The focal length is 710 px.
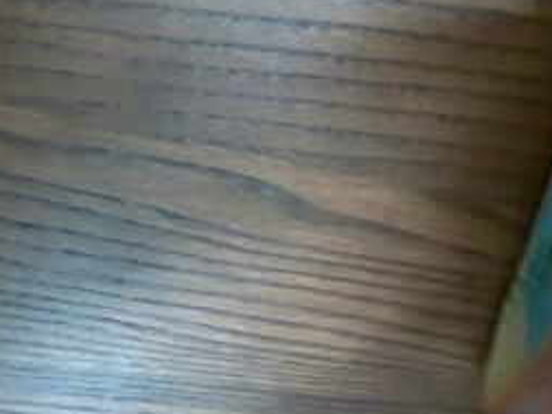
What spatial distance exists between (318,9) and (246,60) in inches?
0.84

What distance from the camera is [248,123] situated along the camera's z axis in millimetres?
184

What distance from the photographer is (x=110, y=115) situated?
17.5cm

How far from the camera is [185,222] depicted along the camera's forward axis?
19.1cm

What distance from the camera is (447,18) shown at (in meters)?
0.184

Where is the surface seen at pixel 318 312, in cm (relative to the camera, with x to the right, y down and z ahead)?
(1.3, 3.1, 21.2)

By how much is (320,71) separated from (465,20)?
1.57 inches

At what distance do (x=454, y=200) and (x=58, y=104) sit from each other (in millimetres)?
112

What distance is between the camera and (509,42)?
0.190 metres

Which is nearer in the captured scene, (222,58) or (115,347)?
(222,58)

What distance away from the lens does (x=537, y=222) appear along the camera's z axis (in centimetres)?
21.5

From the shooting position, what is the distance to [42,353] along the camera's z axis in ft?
0.649

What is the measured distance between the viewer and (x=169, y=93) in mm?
176

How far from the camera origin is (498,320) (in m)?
0.228

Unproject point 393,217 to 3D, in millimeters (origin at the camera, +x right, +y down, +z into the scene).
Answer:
(33, 3, 204)

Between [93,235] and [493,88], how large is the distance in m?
0.114

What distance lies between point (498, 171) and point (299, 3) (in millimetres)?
77

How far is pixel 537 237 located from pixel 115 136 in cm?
12.8

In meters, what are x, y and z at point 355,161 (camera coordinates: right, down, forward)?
(0.022, -0.012, 0.194)

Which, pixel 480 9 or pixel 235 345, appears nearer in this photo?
pixel 480 9
